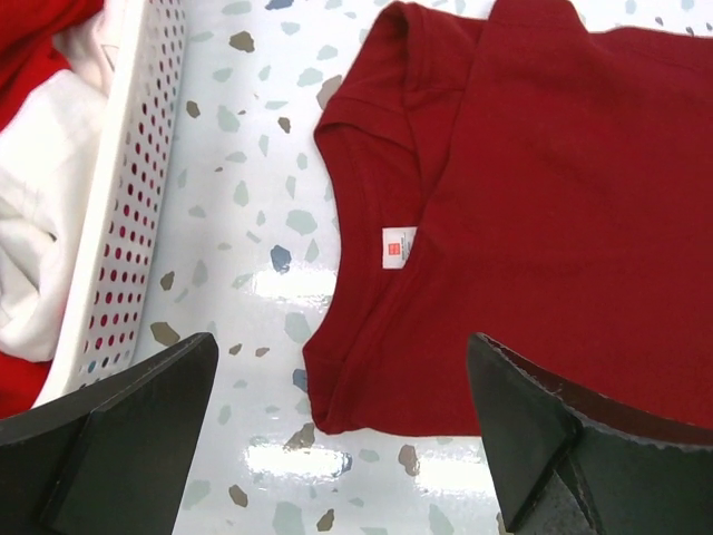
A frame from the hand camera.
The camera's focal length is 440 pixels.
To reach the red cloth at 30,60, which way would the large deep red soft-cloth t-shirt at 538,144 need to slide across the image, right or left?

left

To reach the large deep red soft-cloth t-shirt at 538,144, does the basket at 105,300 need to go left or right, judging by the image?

right

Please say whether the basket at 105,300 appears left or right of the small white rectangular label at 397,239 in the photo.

left

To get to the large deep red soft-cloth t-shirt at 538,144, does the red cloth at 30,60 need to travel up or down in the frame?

down

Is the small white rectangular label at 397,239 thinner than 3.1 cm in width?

Yes.

